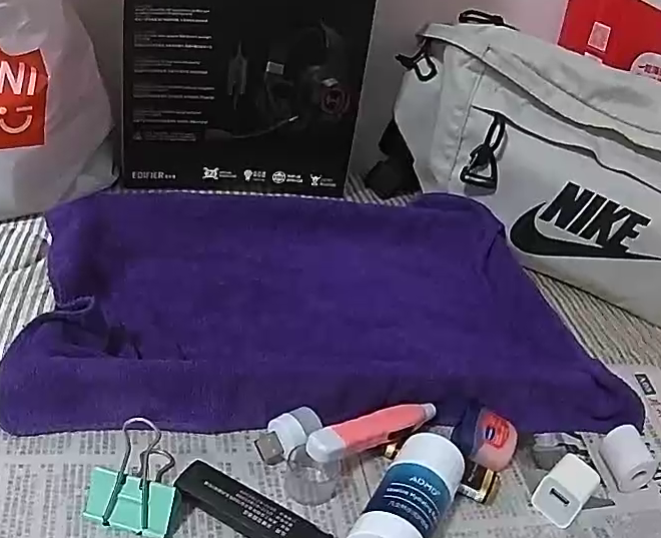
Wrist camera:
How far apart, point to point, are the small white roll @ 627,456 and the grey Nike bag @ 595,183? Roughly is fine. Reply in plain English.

The grey Nike bag @ 595,183 lies at a distance from the small white roll @ 627,456 of about 25 cm.

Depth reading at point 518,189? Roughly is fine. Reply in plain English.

Seen from the camera, point 518,189 lies at a depth of 52 cm.

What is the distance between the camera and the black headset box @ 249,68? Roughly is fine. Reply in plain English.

The distance from the camera to the black headset box @ 249,68 is 52 cm.

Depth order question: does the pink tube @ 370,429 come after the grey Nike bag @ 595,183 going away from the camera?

no

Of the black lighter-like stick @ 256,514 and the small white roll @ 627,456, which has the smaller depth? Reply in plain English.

The nearer to the camera, of the black lighter-like stick @ 256,514 and the small white roll @ 627,456, is the black lighter-like stick.

